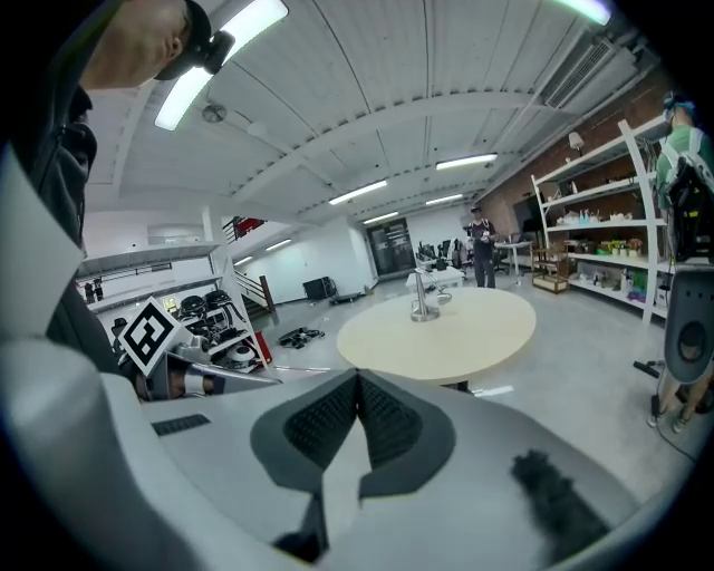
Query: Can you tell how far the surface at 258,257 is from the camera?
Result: 5.68 m.
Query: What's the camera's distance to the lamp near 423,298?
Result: 0.81 m.
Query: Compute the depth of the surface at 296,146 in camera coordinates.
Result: 1.86 m.
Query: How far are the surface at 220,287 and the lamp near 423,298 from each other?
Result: 2.78 m.
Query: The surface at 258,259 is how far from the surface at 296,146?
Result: 4.93 m.
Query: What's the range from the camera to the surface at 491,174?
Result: 3.82 m.
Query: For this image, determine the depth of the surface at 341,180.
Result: 3.22 m.
